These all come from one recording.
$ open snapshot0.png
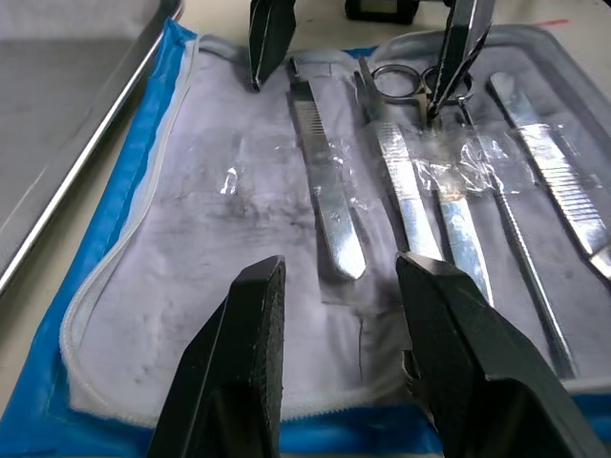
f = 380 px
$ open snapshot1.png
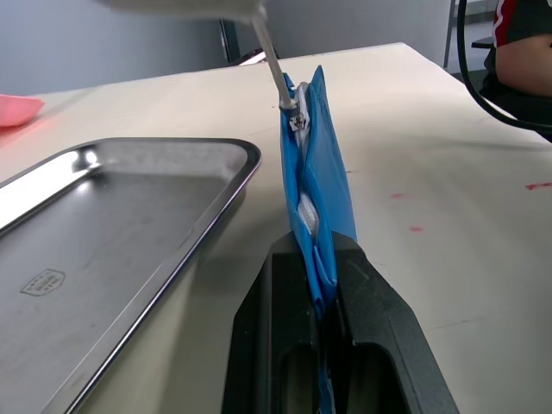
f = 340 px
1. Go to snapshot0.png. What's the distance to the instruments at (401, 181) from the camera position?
12.7 cm
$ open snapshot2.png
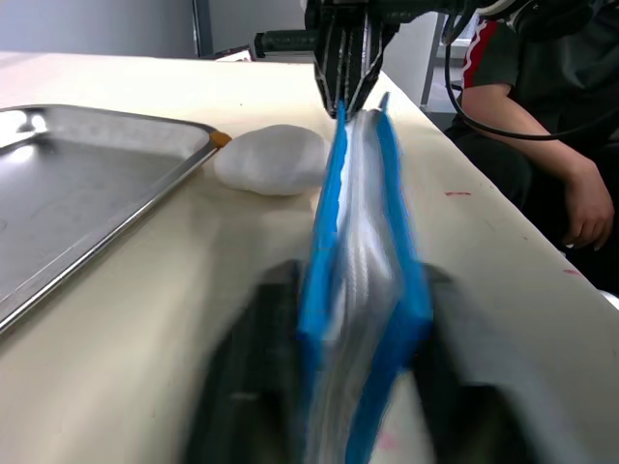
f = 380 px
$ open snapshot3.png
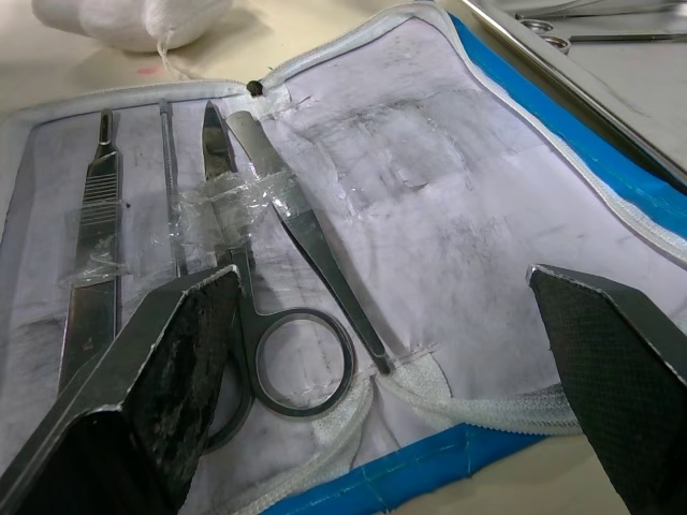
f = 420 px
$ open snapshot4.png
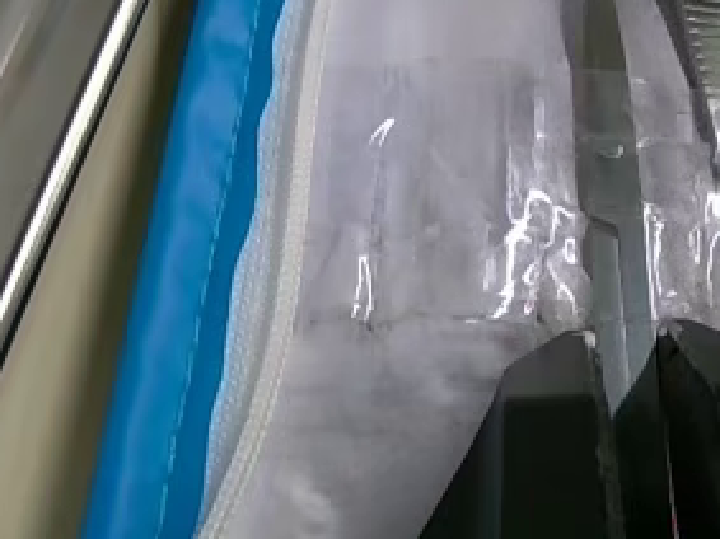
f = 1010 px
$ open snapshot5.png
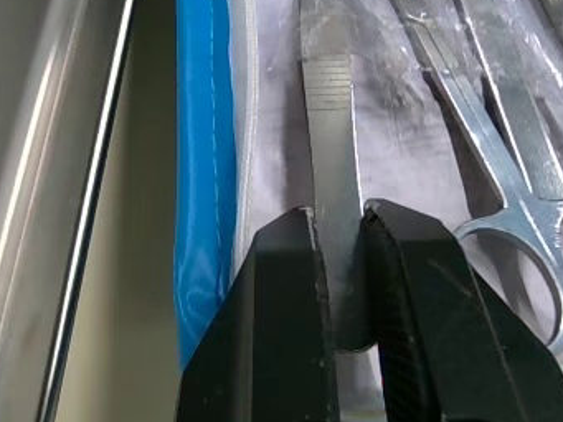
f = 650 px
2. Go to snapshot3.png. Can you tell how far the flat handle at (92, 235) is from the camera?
11.3 cm
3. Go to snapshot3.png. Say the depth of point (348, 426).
8.5 cm
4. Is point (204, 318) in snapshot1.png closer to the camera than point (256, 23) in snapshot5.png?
no
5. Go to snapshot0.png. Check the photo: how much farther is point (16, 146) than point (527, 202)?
4.8 cm
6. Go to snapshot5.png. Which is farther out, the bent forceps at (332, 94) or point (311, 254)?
the bent forceps at (332, 94)
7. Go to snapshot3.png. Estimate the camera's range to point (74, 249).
11.1 cm
